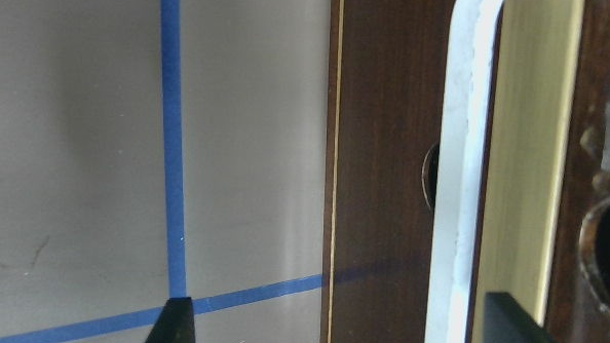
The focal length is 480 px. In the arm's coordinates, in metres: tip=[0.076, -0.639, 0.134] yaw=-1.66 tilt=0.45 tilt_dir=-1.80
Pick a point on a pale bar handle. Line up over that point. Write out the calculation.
Pale bar handle: pixel (470, 174)
Spot straight below the gripper: (221, 197)
Offset right in the image ≈ 0.038 m
Offset up in the image ≈ 0.046 m
Image right, in the arm's axes = (cos(yaw), sin(yaw)) = (cos(-1.66), sin(-1.66)) = (-0.089, -0.996)
Image up, in the arm's axes = (-sin(yaw), cos(yaw)) = (0.996, -0.089)
Move = offset right × image right + offset up × image up = 0.038 × (-0.089, -0.996) + 0.046 × (0.996, -0.089) = (0.042, -0.042) m
New position = tip + move = (0.076, -0.639) + (0.042, -0.042) = (0.118, -0.681) m
Distance to move = √(0.042² + (-0.042)²) = 0.059 m
Lined up to begin with (within 0.02 m)? 0.059 ≥ 0.02, so no
